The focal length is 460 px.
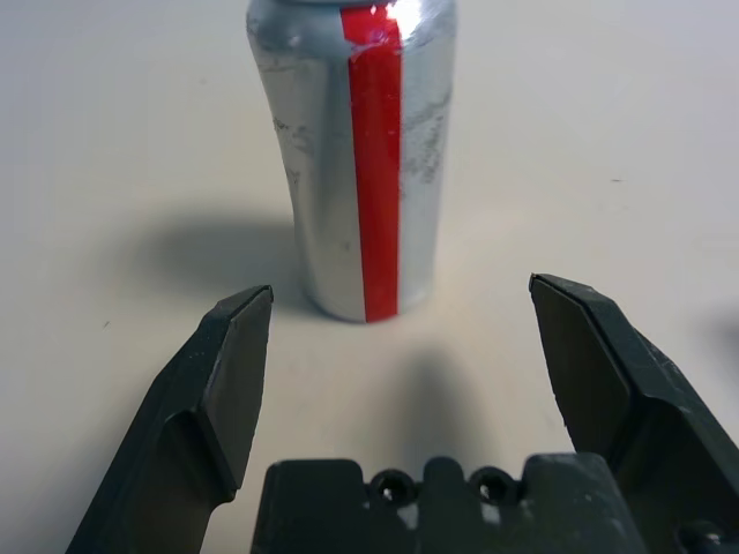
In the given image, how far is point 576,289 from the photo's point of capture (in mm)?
105

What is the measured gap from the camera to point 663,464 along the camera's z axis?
7.4cm

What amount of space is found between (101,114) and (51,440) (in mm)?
201

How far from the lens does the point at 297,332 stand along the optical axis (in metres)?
0.160

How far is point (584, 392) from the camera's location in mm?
94

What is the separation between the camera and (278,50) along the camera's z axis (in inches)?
3.80

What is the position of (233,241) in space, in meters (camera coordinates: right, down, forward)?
(-0.058, -0.016, 0.189)

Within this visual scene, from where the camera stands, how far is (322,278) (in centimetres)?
15.1

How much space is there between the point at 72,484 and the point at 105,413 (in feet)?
0.068

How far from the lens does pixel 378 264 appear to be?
0.461ft

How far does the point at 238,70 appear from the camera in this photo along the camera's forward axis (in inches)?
11.73

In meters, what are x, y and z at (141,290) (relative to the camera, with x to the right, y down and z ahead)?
(-0.088, 0.004, 0.172)

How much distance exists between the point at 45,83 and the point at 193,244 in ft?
0.655

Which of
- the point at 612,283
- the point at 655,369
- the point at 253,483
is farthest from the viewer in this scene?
the point at 612,283

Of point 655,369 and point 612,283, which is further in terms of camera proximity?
point 612,283

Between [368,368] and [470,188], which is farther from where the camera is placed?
[470,188]

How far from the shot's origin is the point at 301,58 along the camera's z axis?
95mm

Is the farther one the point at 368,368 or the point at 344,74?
the point at 368,368

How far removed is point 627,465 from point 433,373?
7.3cm

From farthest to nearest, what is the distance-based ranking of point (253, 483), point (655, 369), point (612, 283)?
point (612, 283) > point (253, 483) > point (655, 369)

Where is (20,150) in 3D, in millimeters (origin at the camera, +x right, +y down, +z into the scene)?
(-184, -67, 235)

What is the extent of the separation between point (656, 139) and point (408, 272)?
185 millimetres

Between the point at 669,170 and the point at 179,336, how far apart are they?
9.32 inches
